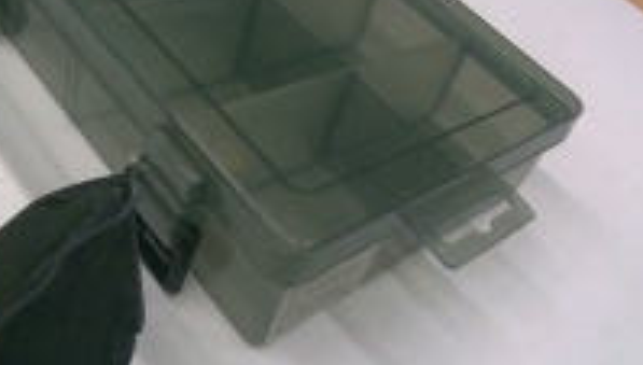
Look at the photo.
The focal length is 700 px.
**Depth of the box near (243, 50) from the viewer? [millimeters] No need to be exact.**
254 mm

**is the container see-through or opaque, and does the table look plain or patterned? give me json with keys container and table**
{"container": "see-through", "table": "plain"}

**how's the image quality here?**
blurry and low-res

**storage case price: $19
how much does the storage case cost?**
$19

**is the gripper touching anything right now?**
the dark gripper finger at the left looks like it's touching or right up against the latch on the container.

